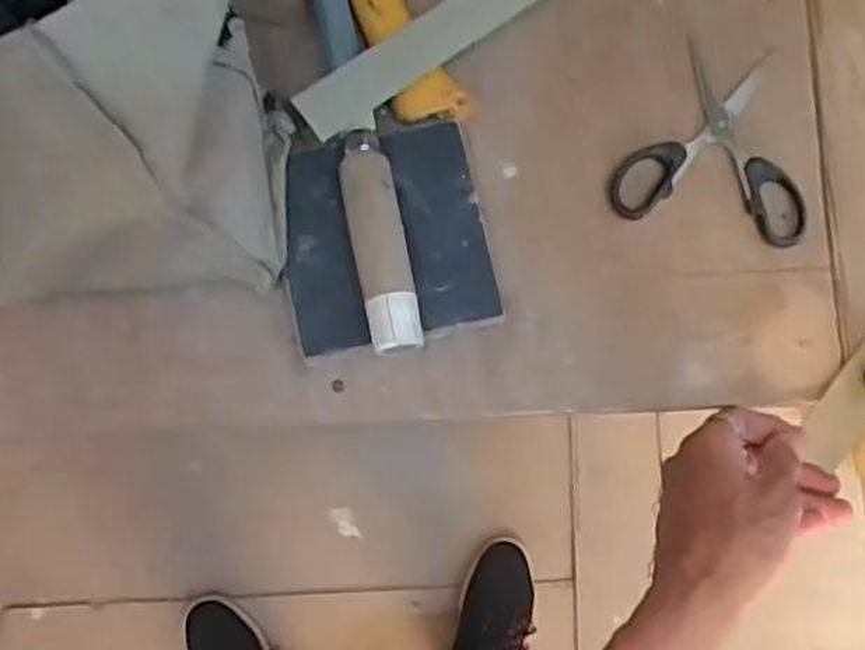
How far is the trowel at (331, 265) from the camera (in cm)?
45.2
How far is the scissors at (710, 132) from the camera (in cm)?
49.2
